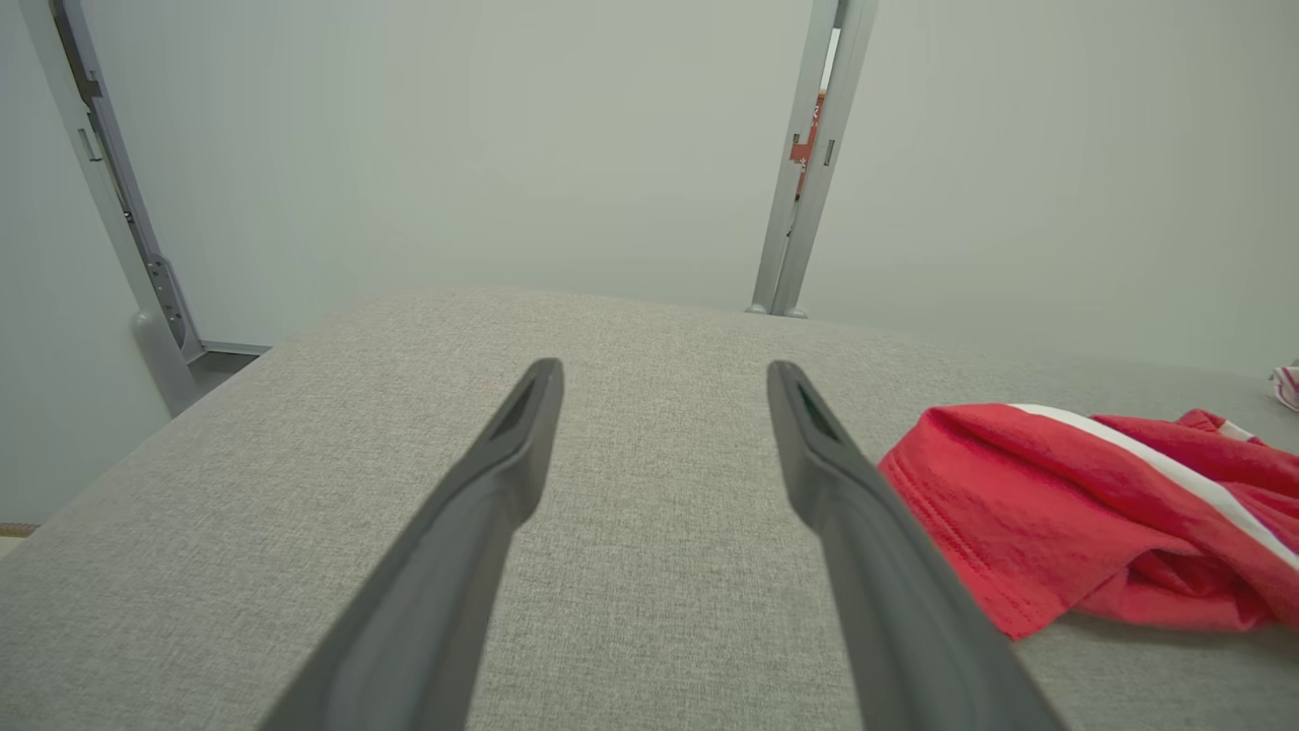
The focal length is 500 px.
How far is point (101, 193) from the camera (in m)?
0.535
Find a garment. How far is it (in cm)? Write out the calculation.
Pixel: (1076, 508)
Edges: (1088, 417), (1088, 612)
Span in pixels = 612 - 417 = 195 px
Actual span ~ 8.7 cm
Distance = focal length * actual span / span in pixels = 500 * 8.7 / 195 = 22.3 cm
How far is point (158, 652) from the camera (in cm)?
17.5
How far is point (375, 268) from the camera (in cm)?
79.1
